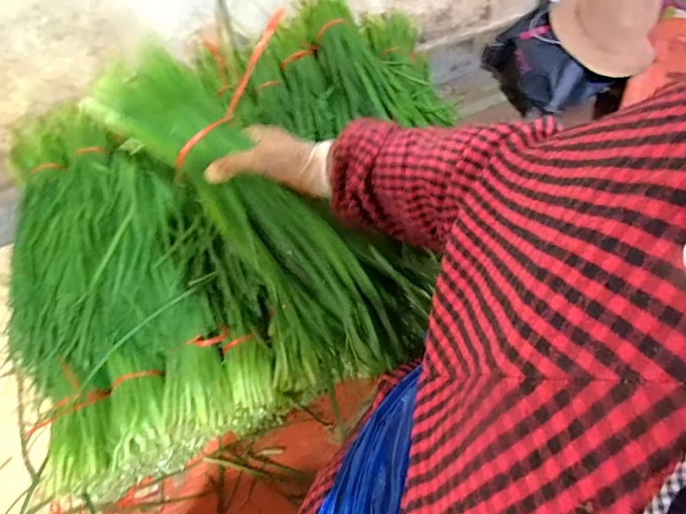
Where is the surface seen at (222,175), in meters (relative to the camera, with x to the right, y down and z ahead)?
(-0.125, -0.085, 0.452)

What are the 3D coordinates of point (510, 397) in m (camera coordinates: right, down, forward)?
(0.067, 0.057, 0.175)

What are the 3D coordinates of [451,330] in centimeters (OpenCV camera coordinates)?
(6.6, 4.5, 26.5)

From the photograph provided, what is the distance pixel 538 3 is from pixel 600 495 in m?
1.281

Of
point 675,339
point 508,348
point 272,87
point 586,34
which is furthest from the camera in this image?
point 586,34

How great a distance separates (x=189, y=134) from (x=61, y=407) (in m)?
0.462

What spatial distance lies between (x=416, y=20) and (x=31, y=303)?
37.84 inches

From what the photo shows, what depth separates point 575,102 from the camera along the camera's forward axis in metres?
1.112

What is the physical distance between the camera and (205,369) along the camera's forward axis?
2.131 feet

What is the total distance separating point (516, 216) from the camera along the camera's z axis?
9.94 inches

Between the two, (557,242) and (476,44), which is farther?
(476,44)

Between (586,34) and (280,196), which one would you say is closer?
(280,196)

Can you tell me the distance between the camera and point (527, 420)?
0.168 meters

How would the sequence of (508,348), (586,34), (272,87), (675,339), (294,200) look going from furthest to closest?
(586,34)
(272,87)
(294,200)
(508,348)
(675,339)

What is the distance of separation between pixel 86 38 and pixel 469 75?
2.966 feet

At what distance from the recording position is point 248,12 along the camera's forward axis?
834 millimetres

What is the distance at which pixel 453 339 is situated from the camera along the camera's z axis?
25.8 cm

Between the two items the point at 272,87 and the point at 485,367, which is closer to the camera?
the point at 485,367

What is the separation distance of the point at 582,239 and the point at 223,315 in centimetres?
58.4

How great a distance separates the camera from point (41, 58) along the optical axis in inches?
29.81

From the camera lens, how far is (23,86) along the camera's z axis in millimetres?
780

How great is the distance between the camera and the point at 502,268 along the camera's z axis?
235 millimetres

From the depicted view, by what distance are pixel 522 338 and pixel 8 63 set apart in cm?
93.6
